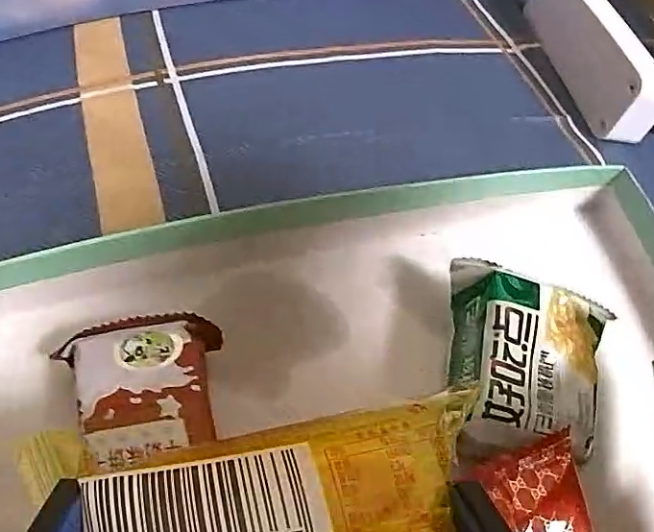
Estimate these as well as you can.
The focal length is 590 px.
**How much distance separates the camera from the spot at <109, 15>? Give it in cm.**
29

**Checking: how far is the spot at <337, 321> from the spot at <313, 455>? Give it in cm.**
11

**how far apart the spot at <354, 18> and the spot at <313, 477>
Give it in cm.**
29

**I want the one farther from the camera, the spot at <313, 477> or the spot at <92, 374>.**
spot at <92, 374>

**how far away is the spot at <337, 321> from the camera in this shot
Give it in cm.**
22

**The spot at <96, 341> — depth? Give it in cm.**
17

